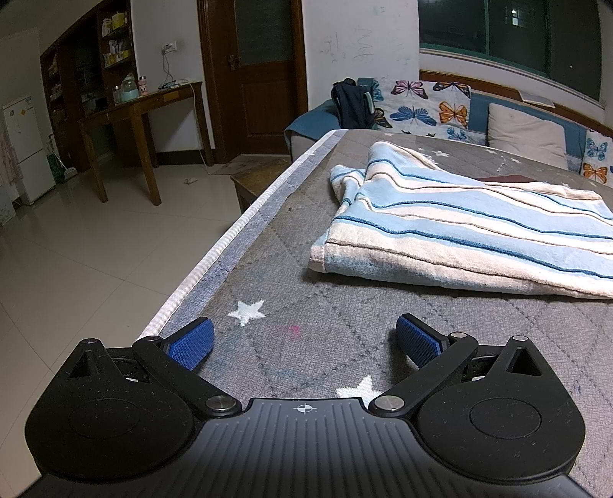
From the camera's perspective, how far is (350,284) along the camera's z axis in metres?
0.201

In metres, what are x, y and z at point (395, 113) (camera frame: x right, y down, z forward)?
(0.527, -0.832, 1.507)

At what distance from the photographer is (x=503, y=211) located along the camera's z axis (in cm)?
20.8

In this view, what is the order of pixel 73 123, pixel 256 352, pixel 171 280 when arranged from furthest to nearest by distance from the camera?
pixel 73 123, pixel 171 280, pixel 256 352

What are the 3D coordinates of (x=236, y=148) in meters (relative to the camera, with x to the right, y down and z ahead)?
(-0.598, -0.912, 2.314)

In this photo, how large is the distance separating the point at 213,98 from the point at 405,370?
2.348 meters

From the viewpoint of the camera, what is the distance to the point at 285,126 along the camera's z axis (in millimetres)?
2143

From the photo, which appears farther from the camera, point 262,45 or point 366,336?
point 262,45

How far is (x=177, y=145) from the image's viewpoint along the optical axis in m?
2.330

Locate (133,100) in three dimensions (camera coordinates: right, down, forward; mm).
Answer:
(-1072, -959, 1378)

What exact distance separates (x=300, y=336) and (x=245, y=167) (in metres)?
2.186

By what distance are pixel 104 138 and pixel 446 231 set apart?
4.062 m

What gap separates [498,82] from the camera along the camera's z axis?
141.0 centimetres

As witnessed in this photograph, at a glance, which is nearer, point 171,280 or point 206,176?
point 171,280

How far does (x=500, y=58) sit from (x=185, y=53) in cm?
255.3

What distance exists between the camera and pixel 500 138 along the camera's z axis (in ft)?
4.336

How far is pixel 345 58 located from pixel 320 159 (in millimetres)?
1635

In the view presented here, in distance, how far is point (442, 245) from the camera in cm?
18.0

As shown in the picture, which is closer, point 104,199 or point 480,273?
point 480,273

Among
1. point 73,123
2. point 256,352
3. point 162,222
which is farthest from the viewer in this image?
point 73,123

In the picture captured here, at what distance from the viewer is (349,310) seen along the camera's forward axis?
18.2cm

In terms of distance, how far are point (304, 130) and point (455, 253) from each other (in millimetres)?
1190

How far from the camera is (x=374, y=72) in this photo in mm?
1553
